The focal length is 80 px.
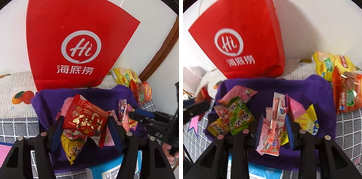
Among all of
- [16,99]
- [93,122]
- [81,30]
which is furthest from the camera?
[16,99]

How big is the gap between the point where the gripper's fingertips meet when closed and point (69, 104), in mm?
76

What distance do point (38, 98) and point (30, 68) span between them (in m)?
0.16

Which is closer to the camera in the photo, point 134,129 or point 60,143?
point 60,143

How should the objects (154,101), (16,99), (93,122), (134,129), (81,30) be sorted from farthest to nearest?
1. (154,101)
2. (134,129)
3. (16,99)
4. (81,30)
5. (93,122)

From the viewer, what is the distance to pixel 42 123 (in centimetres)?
15.9

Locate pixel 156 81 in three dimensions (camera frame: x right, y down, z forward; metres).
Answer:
(0.516, -0.074, 0.494)

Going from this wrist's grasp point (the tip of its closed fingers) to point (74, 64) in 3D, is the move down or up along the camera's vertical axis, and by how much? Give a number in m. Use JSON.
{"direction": "up", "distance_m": 0.104}

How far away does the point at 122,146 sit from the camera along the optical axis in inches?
2.36

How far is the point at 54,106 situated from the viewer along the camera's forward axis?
0.695 feet

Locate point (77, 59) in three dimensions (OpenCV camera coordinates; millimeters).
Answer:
(-26, -69, 182)

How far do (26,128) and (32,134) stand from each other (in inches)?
0.90

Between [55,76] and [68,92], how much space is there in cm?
5.5

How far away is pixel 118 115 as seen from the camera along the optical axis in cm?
26.7

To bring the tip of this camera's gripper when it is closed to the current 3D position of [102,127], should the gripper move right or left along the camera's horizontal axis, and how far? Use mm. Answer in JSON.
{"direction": "right", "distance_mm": 22}

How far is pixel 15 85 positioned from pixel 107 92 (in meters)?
0.33

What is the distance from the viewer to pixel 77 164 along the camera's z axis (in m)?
0.13

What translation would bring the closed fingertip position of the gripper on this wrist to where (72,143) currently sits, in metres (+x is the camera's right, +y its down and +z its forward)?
(-0.028, 0.063, 0.012)

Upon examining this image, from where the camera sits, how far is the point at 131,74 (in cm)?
37.8

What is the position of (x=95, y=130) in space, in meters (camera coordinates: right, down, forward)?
(0.008, 0.048, 0.093)

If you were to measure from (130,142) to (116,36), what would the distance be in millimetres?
189

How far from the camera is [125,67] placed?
46.7 centimetres

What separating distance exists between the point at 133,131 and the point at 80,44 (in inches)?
12.21

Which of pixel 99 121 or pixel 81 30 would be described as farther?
pixel 81 30

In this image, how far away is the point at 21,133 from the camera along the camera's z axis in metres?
0.14

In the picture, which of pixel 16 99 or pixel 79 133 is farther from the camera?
pixel 16 99

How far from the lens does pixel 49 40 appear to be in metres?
0.12
